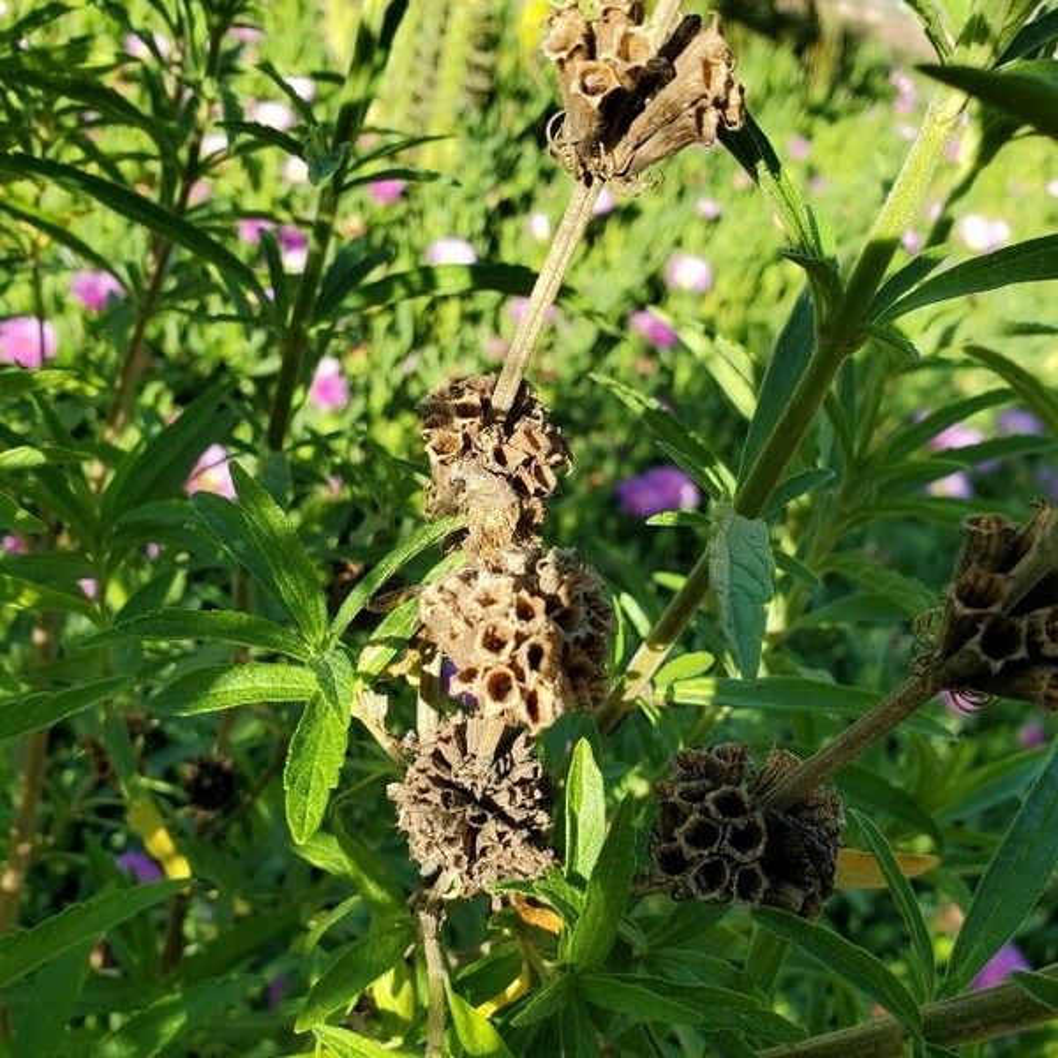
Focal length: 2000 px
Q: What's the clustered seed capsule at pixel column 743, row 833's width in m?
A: About 0.035 metres.
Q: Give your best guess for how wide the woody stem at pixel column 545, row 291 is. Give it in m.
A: About 0.005 metres.
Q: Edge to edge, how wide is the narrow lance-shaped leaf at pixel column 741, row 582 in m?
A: About 0.012 metres.
